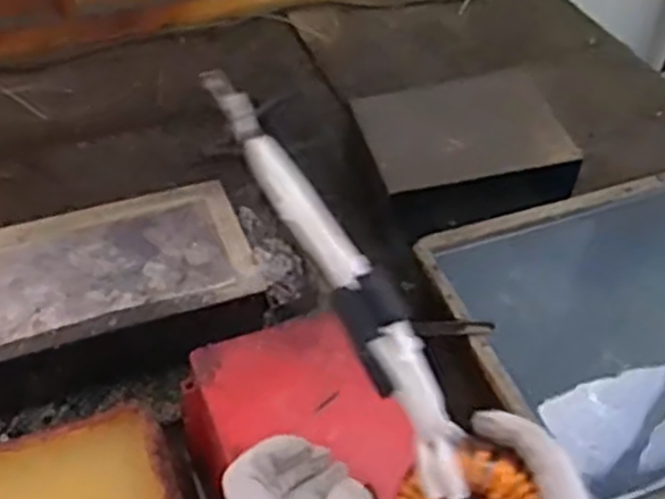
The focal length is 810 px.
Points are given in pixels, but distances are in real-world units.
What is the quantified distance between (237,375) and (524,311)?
0.27 m

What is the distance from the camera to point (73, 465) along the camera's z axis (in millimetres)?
582

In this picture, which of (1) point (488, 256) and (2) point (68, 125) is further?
(2) point (68, 125)

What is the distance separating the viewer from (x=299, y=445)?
0.46 m

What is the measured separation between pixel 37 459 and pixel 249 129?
0.31 meters

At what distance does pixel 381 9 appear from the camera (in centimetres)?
113.4

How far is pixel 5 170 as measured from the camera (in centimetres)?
86.8

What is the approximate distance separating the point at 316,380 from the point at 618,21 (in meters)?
1.15

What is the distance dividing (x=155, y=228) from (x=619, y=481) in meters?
0.42

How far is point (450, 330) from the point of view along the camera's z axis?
2.225 feet

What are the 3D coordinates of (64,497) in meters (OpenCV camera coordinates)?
(-0.193, 0.177, 0.575)

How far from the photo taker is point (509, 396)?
638mm

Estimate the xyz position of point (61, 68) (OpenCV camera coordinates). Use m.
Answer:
(-0.346, -0.231, 1.011)

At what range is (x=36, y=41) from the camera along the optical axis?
40.15 inches

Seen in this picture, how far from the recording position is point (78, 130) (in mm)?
910

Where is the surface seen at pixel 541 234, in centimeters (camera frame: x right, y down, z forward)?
(19.1, -1.4, 75.0)

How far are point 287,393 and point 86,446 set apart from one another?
0.16m

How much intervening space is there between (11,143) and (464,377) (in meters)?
0.56

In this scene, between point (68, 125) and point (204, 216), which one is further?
point (68, 125)

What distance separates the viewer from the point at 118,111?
0.94 metres
